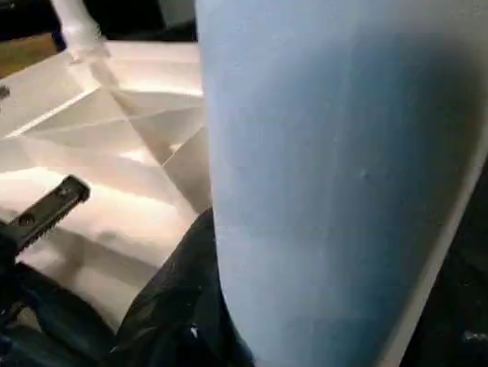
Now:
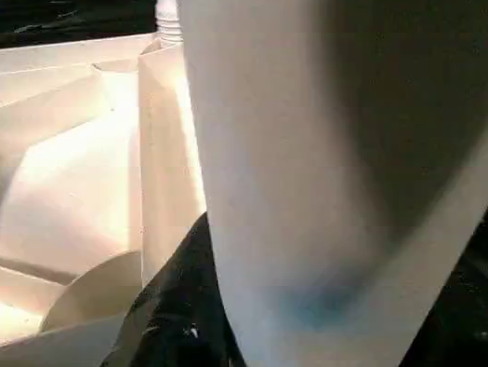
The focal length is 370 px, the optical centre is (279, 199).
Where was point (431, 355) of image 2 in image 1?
on the gripper
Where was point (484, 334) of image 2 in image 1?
on the gripper
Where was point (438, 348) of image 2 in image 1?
on the gripper
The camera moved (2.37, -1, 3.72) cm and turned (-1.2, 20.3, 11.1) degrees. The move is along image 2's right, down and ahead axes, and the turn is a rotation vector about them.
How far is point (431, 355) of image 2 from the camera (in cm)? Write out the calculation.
In image 1: it moves with the camera, so can't triangulate
Depth: about 7.0 cm
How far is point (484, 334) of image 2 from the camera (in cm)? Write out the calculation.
In image 1: it moves with the camera, so can't triangulate
Depth: about 6.2 cm
